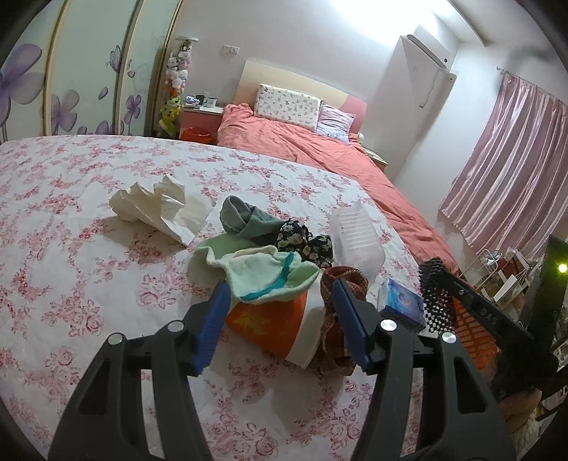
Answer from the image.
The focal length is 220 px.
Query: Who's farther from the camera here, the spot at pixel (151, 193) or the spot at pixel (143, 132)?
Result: spot at pixel (143, 132)
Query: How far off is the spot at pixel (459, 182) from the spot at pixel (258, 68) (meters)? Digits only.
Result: 2.5
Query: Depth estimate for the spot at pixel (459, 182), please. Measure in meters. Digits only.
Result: 1.9
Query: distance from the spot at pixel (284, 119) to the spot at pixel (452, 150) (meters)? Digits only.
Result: 2.1
